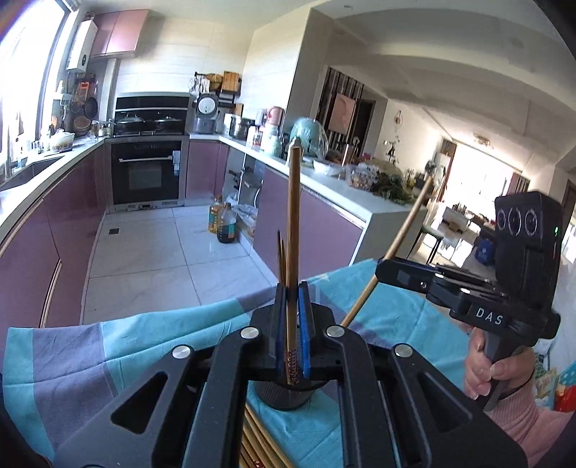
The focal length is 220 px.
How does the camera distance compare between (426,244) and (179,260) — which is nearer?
(179,260)

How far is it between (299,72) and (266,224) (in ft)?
4.253

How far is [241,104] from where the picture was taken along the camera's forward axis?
233.9 cm

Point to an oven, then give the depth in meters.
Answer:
(145, 173), 1.829 meters

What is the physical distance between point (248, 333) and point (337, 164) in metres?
1.187

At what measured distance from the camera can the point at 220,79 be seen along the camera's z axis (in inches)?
83.95

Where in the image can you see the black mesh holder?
(284, 394)

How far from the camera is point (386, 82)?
313.7 cm

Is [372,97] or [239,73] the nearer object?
[239,73]

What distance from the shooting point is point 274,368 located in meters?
0.064

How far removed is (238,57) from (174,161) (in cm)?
159.9

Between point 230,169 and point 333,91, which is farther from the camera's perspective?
point 333,91

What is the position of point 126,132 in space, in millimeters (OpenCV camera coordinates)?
(-1669, -1015, 1612)

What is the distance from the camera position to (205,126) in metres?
2.050

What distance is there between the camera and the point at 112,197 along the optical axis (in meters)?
1.699

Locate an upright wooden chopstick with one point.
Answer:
[294,215]

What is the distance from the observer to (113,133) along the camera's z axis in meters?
1.564

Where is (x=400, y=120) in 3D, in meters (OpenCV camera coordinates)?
(2.461, -2.510, 4.090)

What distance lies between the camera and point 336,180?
109.3 centimetres

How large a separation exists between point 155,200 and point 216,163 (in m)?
0.782
